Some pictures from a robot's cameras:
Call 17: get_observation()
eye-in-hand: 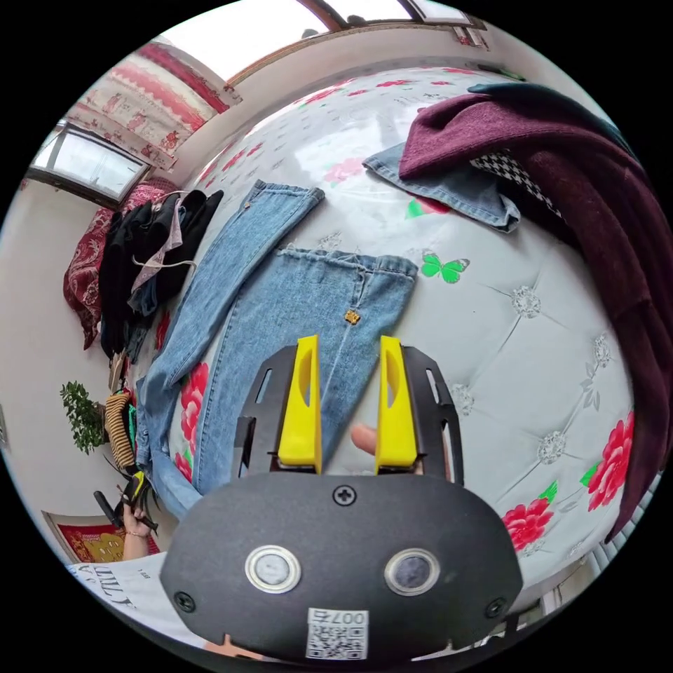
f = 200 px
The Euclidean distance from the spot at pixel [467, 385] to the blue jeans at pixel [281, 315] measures 0.251m.
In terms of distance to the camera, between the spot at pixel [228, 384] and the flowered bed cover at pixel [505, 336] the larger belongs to the spot at pixel [228, 384].
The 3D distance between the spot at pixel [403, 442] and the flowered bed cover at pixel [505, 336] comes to 0.181m.
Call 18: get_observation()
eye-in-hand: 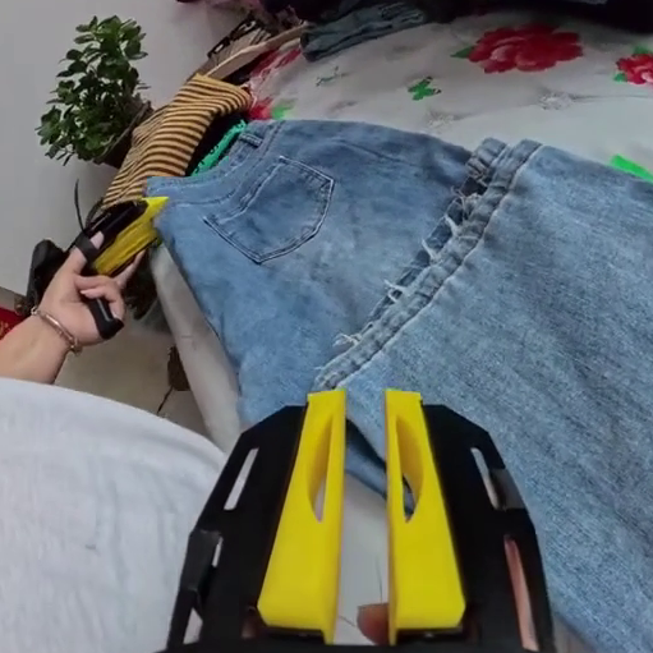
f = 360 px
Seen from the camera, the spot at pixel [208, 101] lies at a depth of 0.671m.
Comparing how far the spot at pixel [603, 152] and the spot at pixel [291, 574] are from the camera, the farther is the spot at pixel [603, 152].
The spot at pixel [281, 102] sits 0.710m from the camera.
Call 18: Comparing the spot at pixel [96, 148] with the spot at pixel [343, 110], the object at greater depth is the spot at pixel [96, 148].
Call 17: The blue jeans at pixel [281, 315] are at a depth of 0.278m.
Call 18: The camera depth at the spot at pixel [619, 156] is 0.246m.
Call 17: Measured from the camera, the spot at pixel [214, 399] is 0.310m away.
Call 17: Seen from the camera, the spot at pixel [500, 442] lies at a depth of 0.143m.
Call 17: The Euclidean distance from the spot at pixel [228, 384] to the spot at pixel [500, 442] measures 0.385m.
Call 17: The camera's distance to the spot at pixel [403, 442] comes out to 0.063m.
